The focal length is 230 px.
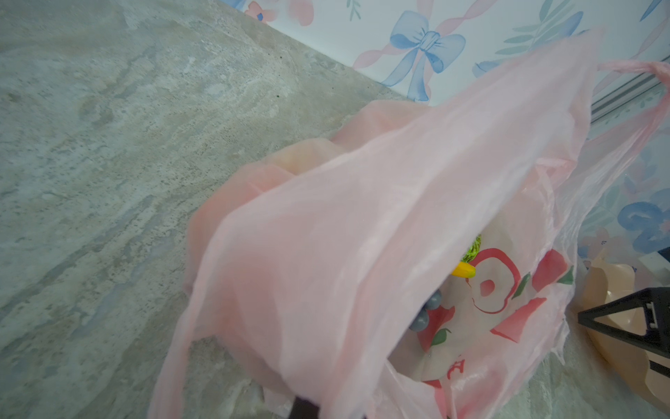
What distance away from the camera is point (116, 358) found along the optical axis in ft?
0.399

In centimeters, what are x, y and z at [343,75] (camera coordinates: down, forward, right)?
(-19.9, 35.9, 2.1)

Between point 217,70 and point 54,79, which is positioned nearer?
point 54,79

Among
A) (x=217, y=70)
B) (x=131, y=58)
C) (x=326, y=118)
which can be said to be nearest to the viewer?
(x=131, y=58)

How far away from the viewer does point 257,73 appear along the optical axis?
26.6cm

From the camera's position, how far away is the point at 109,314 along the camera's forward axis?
127mm

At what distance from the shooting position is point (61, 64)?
16.9 centimetres

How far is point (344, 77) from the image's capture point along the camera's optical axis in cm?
35.7

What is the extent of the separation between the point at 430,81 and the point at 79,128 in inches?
20.32

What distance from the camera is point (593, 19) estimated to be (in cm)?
40.9

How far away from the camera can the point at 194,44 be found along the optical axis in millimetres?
239

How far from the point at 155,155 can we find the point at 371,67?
1.256ft

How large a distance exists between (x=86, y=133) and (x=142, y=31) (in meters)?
0.120

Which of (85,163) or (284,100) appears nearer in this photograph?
(85,163)

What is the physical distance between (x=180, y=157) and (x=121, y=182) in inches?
1.59

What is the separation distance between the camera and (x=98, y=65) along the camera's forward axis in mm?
181

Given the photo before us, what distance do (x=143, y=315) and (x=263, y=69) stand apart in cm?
25.7

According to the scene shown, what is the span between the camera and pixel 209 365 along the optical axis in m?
0.139

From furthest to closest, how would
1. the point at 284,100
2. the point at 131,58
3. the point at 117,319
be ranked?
the point at 284,100
the point at 131,58
the point at 117,319

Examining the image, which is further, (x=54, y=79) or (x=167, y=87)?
(x=167, y=87)

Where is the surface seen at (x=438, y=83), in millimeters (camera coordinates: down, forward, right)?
(-247, 470, 218)

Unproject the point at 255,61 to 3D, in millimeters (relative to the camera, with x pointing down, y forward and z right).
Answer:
(-167, 273, -87)

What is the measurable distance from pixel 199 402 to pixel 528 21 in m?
0.633
